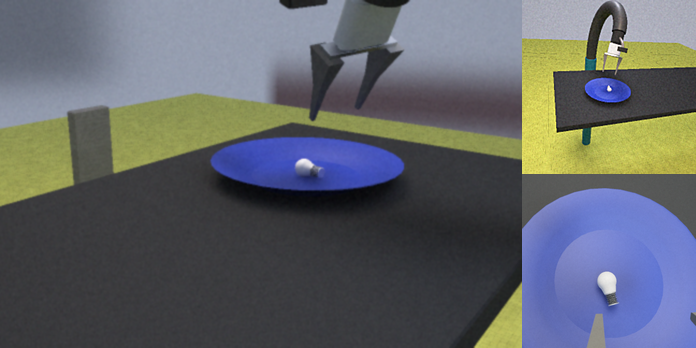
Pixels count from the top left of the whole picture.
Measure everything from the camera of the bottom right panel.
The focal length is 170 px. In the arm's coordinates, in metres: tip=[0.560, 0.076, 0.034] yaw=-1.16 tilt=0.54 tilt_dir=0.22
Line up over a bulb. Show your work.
Bulb: at (608, 286)
Where the gripper would land: (617, 316)
Gap right in the image ≈ -0.014 m
Gap up in the image ≈ 0.033 m
Image right, in the arm's axes = (cos(yaw), sin(yaw)) = (cos(-1.16), sin(-1.16)) = (0.399, -0.917)
Image up, in the arm's axes = (-sin(yaw), cos(yaw)) = (0.917, 0.399)
Move = gap right * image right + gap up * image up = -0.014 * (0.399, -0.917) + 0.033 * (0.917, 0.399) = (0.025, 0.026) m
New position = tip + move = (0.560, 0.076) + (0.025, 0.026) = (0.585, 0.102) m
Length of the move = sqrt(0.025^2 + 0.026^2) = 0.036 m
Lined up before moving (within 0.02 m)? 0.036 >= 0.02, so no
